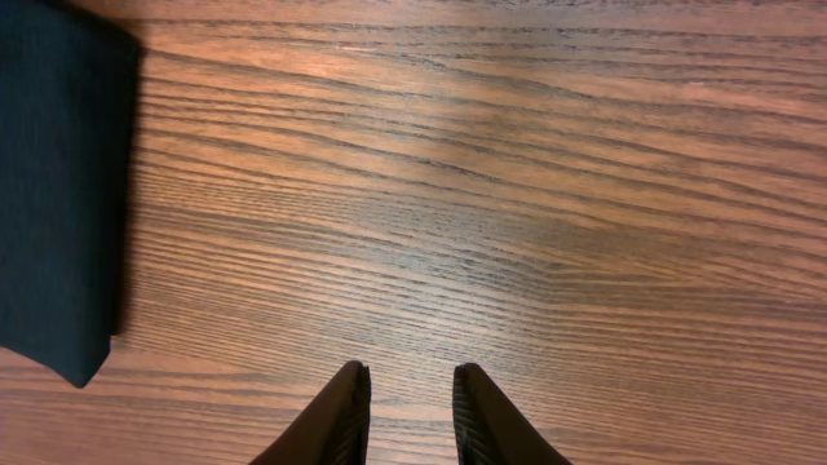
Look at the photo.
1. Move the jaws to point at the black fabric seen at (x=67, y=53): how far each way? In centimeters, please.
Left by 12.5 cm, up by 6.7 cm
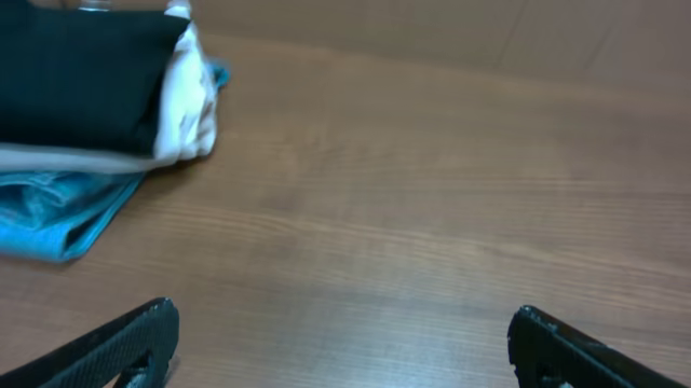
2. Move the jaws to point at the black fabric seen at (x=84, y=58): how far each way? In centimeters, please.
Left by 19.6 cm, up by 5.0 cm
